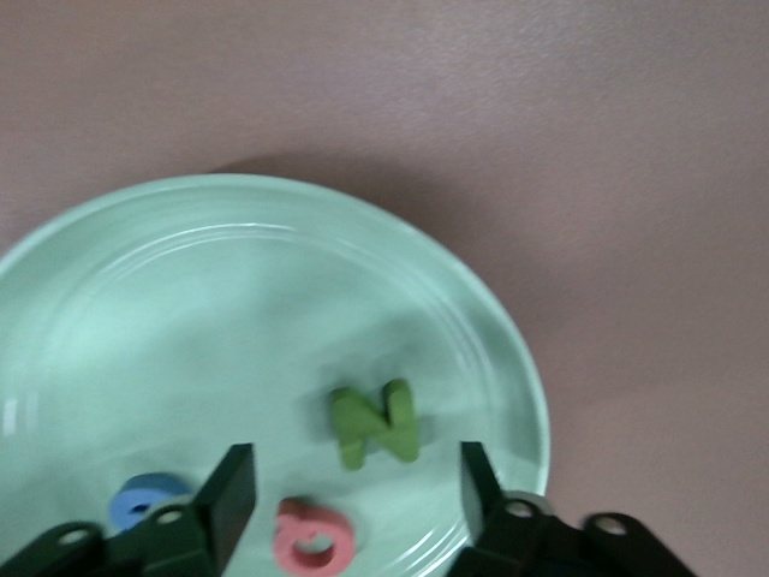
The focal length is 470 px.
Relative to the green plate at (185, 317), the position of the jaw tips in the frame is lower.
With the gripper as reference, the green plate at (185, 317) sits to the left.
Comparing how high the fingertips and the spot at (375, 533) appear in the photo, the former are higher.
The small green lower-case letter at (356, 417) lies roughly 1.4 cm from the fingertips.
